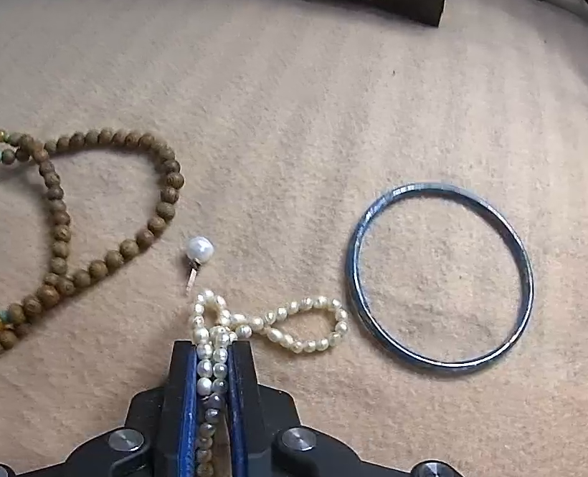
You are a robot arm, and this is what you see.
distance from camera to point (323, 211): 16 cm
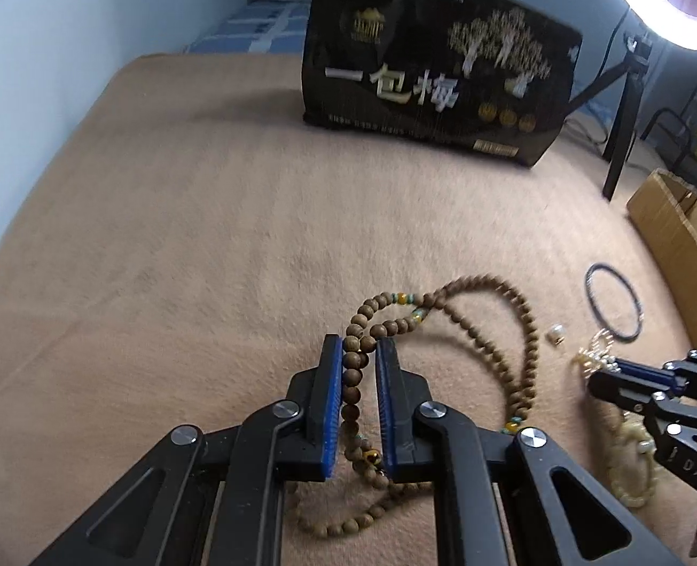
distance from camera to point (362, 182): 22 cm
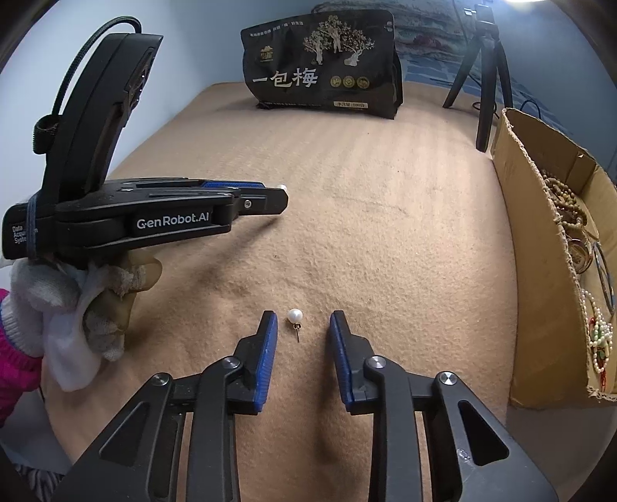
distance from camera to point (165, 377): 6 cm
